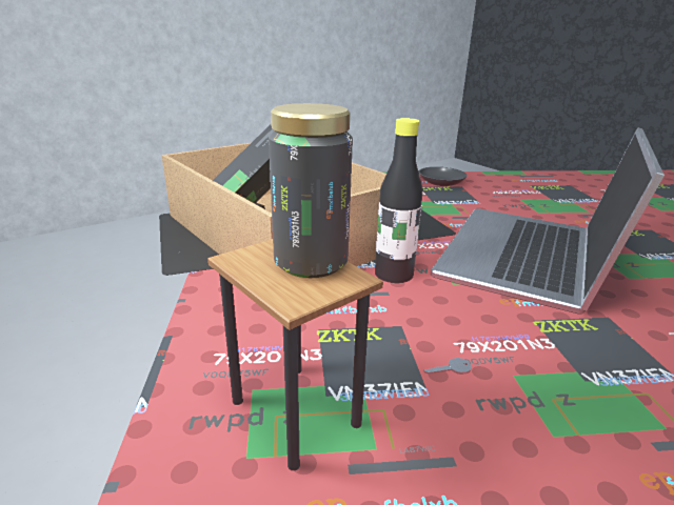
the bowl located at (442,175) distance to camera (mm) = 1162
the jar located at (311,187) camera distance (mm) = 320
depth at the point at (495,186) (mm) = 1113
depth of the bottle located at (399,208) (mm) = 623
the point at (222,148) camera depth (mm) = 903
the laptop located at (553,248) distance from viewpoint (mm) = 768
range delta the point at (358,166) minus the point at (598,418) (mm) = 357
